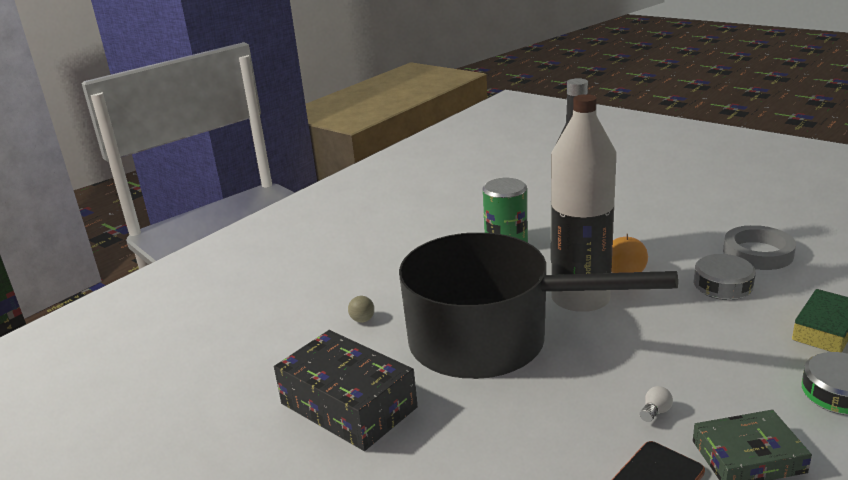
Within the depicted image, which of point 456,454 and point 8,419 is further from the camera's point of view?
point 8,419

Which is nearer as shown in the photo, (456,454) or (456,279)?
(456,454)

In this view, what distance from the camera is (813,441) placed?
0.89 m

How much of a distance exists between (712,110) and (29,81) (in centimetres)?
292.3

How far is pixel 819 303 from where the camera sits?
1068 millimetres

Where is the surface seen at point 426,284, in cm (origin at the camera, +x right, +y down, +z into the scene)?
(0.4, 6.6, 115.6)

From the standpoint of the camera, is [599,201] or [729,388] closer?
[729,388]

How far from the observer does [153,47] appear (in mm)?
2220

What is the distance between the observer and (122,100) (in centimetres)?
183.4

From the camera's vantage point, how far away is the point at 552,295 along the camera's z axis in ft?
3.88

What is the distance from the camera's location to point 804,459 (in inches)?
32.88

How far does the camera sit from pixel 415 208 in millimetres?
1506

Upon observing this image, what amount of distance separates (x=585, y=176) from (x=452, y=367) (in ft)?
1.02

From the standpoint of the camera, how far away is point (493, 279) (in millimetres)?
1177

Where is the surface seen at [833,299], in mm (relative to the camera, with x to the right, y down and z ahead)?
(561, 81, 1074)

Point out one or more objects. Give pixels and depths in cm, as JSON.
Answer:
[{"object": "can", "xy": [506, 207], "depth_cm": 128.0}, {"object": "ball", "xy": [361, 309], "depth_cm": 114.7}]

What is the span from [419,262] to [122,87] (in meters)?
1.05

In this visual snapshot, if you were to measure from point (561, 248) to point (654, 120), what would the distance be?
839mm
